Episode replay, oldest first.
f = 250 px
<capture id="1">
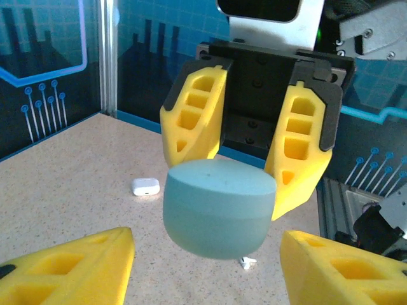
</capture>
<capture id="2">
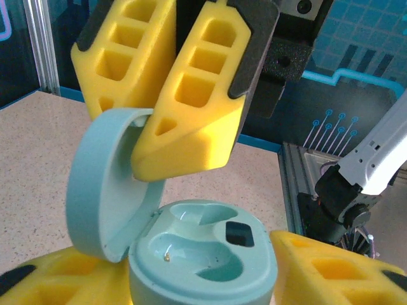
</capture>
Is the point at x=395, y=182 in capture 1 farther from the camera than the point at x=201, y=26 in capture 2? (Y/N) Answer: Y.
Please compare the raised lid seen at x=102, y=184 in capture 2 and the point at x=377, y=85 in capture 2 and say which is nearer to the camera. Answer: raised lid seen at x=102, y=184 in capture 2
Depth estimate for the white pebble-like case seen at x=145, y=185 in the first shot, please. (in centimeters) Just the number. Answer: 53.0
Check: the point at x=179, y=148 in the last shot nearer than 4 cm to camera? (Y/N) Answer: N.
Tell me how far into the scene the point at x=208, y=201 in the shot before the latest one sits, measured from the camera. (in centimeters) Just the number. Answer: 7.0
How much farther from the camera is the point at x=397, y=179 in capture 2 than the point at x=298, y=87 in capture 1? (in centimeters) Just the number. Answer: 58.7
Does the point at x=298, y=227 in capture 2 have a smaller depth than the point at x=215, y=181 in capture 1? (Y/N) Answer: N.
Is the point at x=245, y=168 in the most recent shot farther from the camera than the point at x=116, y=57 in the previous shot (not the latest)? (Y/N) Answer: N.
